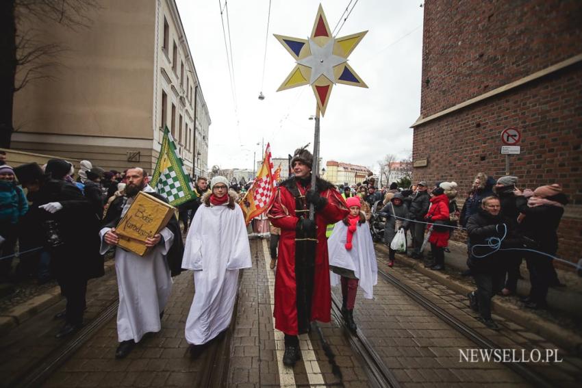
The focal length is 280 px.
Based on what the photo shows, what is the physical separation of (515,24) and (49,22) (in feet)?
61.3

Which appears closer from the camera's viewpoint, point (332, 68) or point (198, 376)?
point (198, 376)

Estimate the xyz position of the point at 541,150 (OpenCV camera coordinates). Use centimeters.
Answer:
(579, -101, 635)

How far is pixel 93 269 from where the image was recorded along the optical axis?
3.36m

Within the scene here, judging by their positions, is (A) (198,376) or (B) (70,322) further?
(B) (70,322)

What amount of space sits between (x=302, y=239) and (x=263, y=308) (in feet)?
5.67

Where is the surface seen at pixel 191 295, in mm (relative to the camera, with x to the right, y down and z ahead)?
(-1681, 1721, 4645)

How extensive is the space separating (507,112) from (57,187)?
9737 millimetres

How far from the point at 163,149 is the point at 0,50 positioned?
11.0 metres

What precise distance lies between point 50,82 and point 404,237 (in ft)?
56.3

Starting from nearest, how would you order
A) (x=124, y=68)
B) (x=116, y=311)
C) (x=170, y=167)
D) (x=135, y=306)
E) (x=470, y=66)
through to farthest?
1. (x=135, y=306)
2. (x=116, y=311)
3. (x=170, y=167)
4. (x=470, y=66)
5. (x=124, y=68)

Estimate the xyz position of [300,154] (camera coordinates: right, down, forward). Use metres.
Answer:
(0.11, -0.48, 3.36)

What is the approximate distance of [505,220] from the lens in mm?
3791

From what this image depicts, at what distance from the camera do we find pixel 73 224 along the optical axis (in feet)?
10.6

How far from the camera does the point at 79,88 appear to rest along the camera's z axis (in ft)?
44.5

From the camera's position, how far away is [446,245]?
244 inches

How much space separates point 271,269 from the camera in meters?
6.02

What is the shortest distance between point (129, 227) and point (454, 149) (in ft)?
32.3

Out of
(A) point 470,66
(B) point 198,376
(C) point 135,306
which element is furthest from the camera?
(A) point 470,66

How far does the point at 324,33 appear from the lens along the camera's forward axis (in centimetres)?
322

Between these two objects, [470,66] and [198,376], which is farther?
[470,66]

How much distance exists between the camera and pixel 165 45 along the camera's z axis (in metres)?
16.7

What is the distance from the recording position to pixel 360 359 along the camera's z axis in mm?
2957
